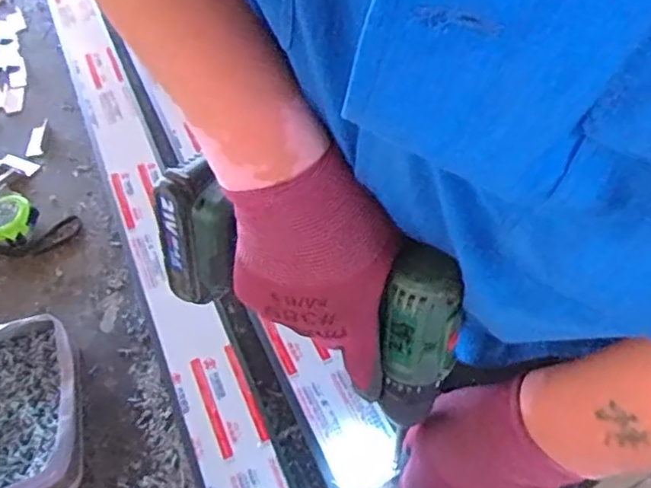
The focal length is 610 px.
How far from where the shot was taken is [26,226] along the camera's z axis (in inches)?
28.95

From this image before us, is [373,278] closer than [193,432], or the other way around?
[373,278]

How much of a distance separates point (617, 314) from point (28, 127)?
2.810 feet

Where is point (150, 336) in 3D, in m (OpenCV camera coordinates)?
(-0.189, 0.099, 0.648)

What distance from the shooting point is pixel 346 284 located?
351mm

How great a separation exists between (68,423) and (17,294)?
22.1 cm

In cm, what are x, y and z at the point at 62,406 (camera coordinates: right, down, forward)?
(-24.4, 15.0, 55.7)

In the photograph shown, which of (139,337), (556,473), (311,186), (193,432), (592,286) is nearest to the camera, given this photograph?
(592,286)

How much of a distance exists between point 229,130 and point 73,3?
0.922 m

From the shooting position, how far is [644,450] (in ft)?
1.130

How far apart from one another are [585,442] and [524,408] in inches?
1.64

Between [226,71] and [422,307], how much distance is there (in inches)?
6.83

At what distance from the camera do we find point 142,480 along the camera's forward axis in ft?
1.827

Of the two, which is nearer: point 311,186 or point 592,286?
point 592,286

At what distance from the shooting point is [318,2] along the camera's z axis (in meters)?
0.249

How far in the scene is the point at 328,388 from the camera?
571mm

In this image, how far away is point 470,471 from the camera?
420mm

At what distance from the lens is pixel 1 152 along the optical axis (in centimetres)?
85.5

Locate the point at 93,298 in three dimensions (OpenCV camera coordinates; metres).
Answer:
(-0.265, 0.062, 0.686)

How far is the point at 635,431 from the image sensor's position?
34.4 cm

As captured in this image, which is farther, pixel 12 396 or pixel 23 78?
pixel 23 78

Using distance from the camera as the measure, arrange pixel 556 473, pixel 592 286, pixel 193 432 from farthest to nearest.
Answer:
pixel 193 432 → pixel 556 473 → pixel 592 286

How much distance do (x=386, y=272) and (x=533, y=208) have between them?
12.1 centimetres
